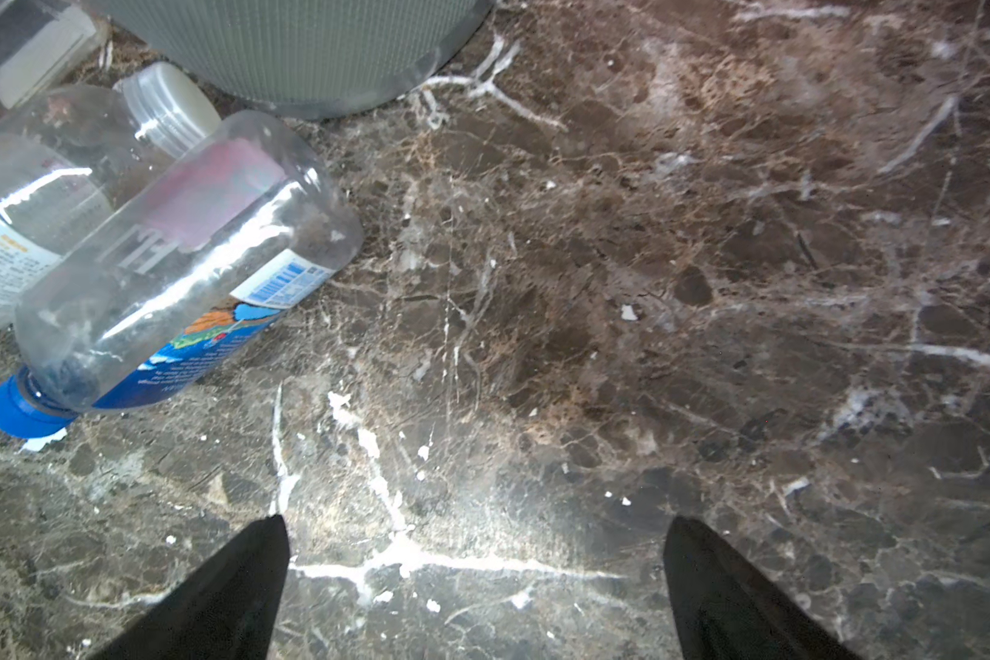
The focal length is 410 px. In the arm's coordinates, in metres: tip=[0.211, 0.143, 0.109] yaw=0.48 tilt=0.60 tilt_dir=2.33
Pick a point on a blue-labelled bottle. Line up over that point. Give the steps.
Blue-labelled bottle: at (241, 228)
Spot straight below the gripper: (507, 446)
Gap right in the image ≈ -0.094 m
Gap up in the image ≈ 0.085 m
Image right, in the arm's axes = (cos(yaw), sin(yaw)) = (cos(0.48), sin(0.48)) = (0.887, 0.462)
Image up, in the arm's axes = (-sin(yaw), cos(yaw)) = (-0.462, 0.887)
Move = gap right · image right + gap up · image up = -0.094 · (0.887, 0.462) + 0.085 · (-0.462, 0.887) = (-0.123, 0.032) m
Goal = tip + move = (0.211, 0.143) + (-0.123, 0.032) = (0.088, 0.175) m
Length of the move = √((-0.123)² + 0.032²) = 0.127 m
Already lined up (within 0.02 m)? 0.127 ≥ 0.02, so no
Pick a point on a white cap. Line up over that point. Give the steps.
White cap: at (176, 117)
Spot straight below the gripper: (507, 446)
Gap right in the image ≈ -0.141 m
Gap up in the image ≈ 0.139 m
Image right, in the arm's axes = (cos(yaw), sin(yaw)) = (cos(0.48), sin(0.48)) = (0.887, 0.462)
Image up, in the arm's axes = (-sin(yaw), cos(yaw)) = (-0.462, 0.887)
Move = gap right · image right + gap up · image up = -0.141 · (0.887, 0.462) + 0.139 · (-0.462, 0.887) = (-0.189, 0.058) m
Goal = tip + move = (0.211, 0.143) + (-0.189, 0.058) = (0.022, 0.201) m
Length of the move = √((-0.189)² + 0.058²) = 0.198 m
Already lined up (within 0.02 m)? 0.198 ≥ 0.02, so no
